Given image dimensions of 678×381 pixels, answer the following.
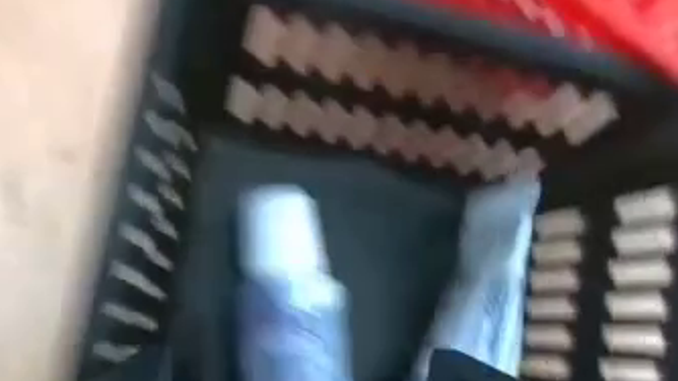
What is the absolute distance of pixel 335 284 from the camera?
0.535ft

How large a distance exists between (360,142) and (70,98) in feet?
0.231

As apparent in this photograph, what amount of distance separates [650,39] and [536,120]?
0.025 m

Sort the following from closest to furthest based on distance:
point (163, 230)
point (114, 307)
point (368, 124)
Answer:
point (114, 307)
point (163, 230)
point (368, 124)

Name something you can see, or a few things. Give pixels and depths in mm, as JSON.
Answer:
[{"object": "white tube", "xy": [297, 327], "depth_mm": 133}]

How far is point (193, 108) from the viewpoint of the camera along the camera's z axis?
140 millimetres

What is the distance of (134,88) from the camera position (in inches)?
4.34

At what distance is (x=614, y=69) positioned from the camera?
132 millimetres

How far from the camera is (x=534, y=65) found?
13.2 cm

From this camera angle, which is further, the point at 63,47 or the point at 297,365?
the point at 63,47

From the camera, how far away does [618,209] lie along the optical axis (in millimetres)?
147

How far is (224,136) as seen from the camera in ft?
0.517

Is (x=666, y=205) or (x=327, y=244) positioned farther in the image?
(x=327, y=244)

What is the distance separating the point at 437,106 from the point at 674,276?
5.6 cm

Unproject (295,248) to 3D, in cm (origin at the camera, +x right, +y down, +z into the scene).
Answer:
(-1.0, 1.3, 14.5)

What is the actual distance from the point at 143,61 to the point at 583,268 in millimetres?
102

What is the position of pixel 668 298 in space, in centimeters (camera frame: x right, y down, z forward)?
(6.1, 2.1, 13.1)

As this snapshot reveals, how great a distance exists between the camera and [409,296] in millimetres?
167
